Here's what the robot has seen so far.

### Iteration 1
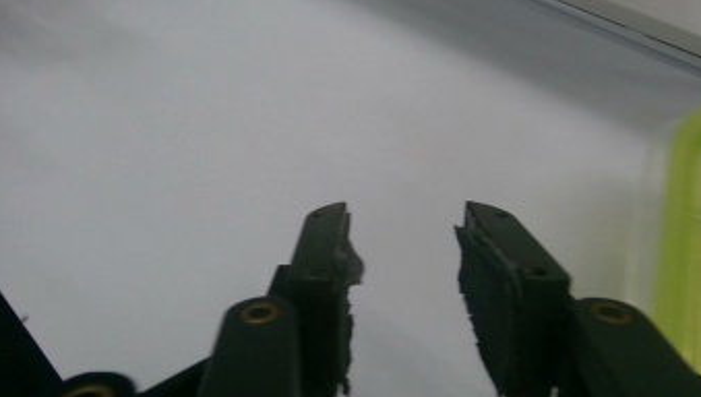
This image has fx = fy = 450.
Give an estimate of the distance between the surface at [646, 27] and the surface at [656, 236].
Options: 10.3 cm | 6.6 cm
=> 10.3 cm
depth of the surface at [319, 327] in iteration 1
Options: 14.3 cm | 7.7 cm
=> 7.7 cm

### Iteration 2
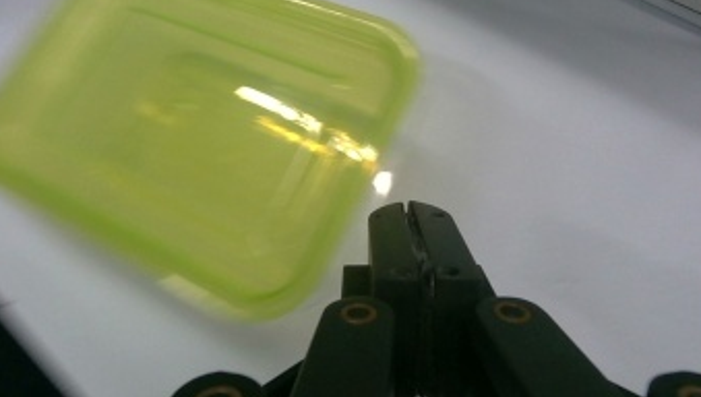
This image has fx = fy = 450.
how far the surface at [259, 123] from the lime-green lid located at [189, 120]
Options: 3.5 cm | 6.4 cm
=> 3.5 cm
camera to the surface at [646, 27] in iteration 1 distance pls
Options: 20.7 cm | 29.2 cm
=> 20.7 cm
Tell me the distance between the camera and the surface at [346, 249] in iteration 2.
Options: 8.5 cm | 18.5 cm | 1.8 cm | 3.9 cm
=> 18.5 cm
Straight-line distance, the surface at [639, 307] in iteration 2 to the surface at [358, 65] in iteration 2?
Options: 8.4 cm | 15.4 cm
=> 15.4 cm
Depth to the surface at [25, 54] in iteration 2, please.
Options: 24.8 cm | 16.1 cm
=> 24.8 cm
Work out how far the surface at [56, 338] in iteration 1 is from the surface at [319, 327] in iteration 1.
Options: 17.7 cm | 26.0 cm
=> 17.7 cm
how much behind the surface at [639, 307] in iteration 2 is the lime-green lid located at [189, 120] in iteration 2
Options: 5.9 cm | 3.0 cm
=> 5.9 cm
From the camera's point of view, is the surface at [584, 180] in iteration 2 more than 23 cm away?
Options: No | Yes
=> No
